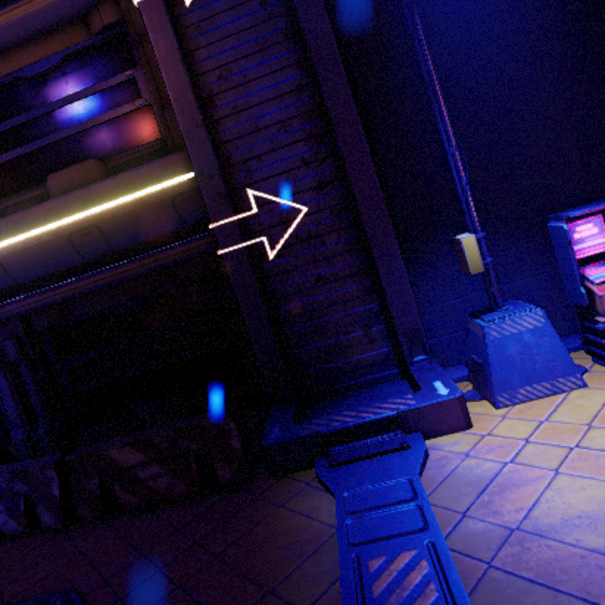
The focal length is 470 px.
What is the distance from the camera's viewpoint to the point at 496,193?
7.19 metres

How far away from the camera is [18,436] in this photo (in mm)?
8760

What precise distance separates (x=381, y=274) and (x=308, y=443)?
2649 millimetres

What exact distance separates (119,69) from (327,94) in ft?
13.8

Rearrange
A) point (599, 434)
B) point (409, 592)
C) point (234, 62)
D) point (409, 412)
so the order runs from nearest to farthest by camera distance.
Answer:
point (409, 592), point (599, 434), point (409, 412), point (234, 62)

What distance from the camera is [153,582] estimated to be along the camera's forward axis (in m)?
4.64

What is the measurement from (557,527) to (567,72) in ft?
19.8

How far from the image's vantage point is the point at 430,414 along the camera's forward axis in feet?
19.0

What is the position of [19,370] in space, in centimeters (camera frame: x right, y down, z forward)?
(-552, 131, 871)

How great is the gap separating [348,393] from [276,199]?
3.19m

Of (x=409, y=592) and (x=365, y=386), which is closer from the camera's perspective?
(x=409, y=592)

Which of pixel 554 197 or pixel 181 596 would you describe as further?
pixel 554 197

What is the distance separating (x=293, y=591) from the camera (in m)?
4.05

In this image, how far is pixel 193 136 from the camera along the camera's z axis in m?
6.75

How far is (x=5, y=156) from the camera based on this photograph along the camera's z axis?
27.5 feet

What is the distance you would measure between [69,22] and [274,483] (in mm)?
8451

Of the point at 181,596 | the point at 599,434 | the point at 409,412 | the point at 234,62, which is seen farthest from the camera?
the point at 234,62

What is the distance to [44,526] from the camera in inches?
250

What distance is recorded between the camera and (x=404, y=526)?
4357 millimetres

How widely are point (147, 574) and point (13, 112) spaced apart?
8.30 meters

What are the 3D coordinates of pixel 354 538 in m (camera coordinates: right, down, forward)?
(0.43, 2.10, 4.38)

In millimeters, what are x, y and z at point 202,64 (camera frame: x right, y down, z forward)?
(-1521, -3583, 6797)

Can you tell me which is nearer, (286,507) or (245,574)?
(245,574)
